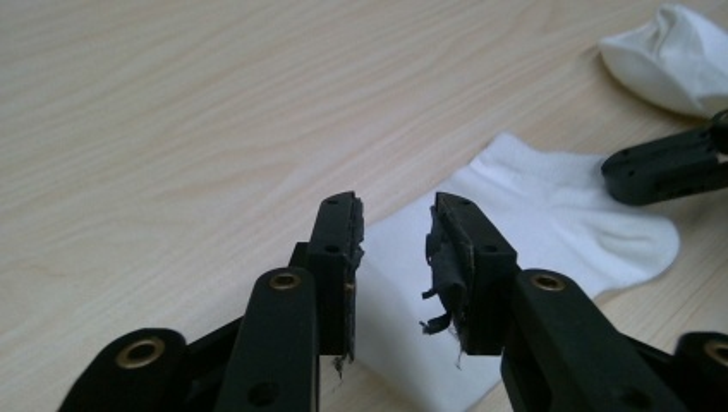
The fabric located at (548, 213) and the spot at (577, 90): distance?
10.3 centimeters

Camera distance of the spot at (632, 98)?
22.6 centimeters

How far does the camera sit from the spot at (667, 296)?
16.2 centimeters

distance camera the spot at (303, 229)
17.3 centimeters

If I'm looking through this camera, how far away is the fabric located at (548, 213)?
17.5 centimeters

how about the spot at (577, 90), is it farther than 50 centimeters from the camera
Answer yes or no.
no

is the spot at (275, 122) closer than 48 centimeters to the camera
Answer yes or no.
yes

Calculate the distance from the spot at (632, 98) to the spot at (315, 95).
19.3 centimeters

